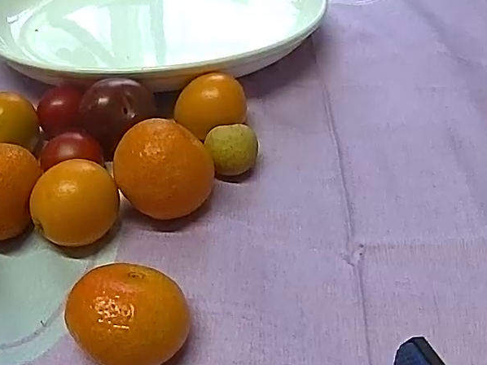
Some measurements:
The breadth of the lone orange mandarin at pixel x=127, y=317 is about 4 centimeters.
